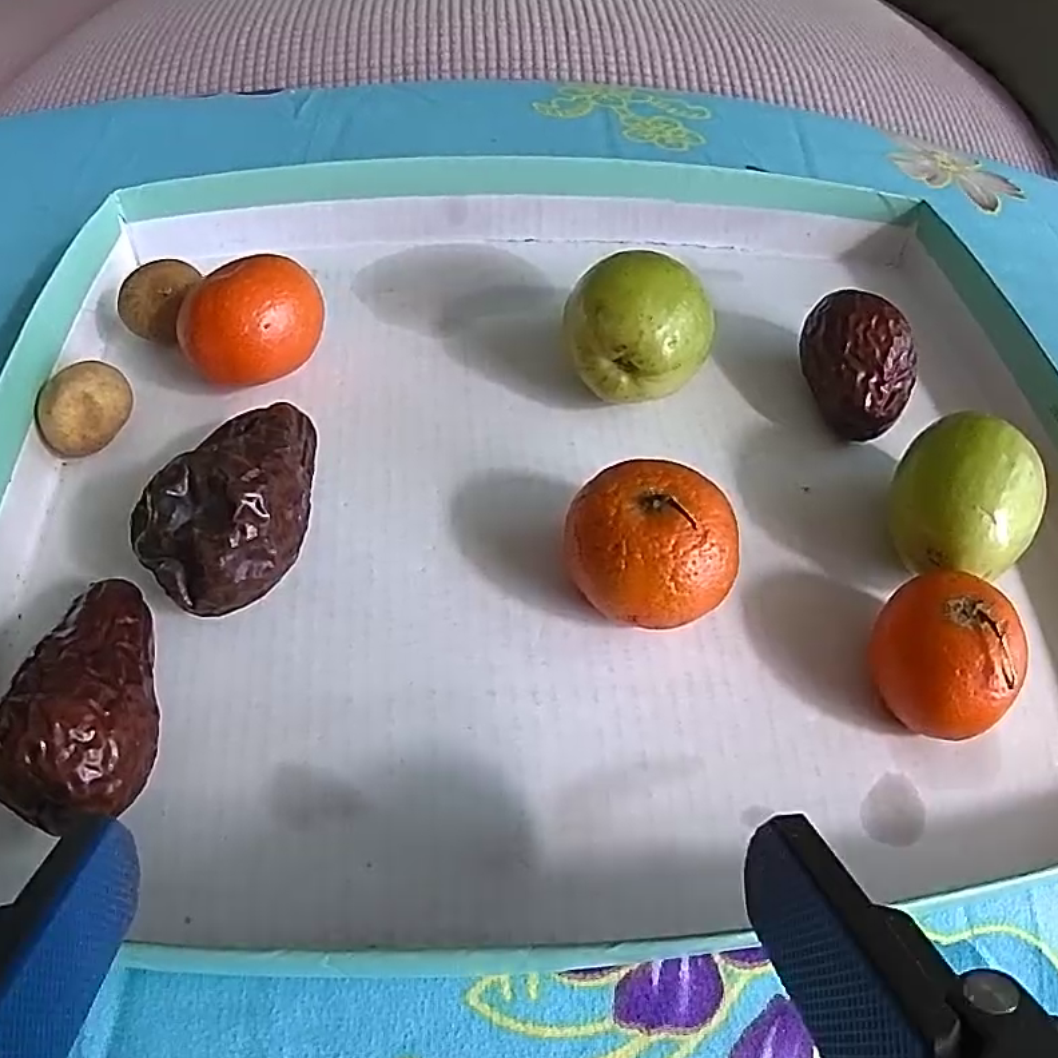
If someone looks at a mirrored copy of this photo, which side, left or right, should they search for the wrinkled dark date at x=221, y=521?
right
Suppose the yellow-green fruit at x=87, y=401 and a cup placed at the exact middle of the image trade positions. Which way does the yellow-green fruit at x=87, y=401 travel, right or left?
right
